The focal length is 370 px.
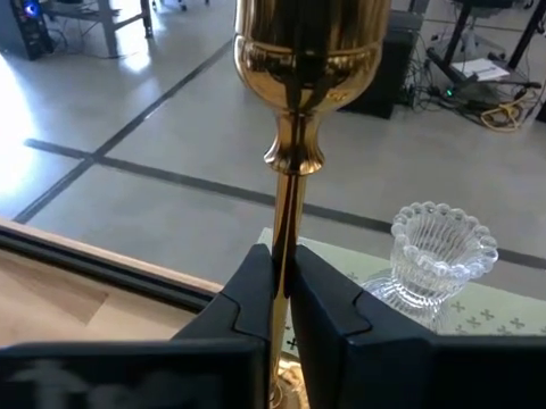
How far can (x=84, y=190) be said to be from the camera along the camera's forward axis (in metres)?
1.781

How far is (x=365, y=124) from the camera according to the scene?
94.92 inches

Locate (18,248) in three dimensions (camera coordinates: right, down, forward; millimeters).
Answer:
(-296, 51, 412)

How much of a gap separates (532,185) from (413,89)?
3.410 feet

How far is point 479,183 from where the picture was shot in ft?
6.655

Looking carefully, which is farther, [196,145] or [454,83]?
[454,83]

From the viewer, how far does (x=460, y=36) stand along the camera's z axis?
2.742m

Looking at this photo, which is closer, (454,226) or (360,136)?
(454,226)

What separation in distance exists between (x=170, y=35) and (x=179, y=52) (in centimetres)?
42.2

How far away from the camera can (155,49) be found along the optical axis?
10.368ft

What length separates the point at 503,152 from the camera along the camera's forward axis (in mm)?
2253

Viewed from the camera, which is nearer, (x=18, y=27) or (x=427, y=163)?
(x=427, y=163)

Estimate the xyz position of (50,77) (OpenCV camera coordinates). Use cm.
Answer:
(-166.7, -95.0, 265.9)

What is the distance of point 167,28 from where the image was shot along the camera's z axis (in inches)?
138.13

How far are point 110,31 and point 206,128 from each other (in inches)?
56.13

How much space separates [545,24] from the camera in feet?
8.558

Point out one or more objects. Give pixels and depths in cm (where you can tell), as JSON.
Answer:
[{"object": "clear glass holder", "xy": [438, 260]}, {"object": "shiny gold candle stick holder", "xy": [309, 47], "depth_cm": 7.2}]

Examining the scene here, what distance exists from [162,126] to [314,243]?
2.193 m
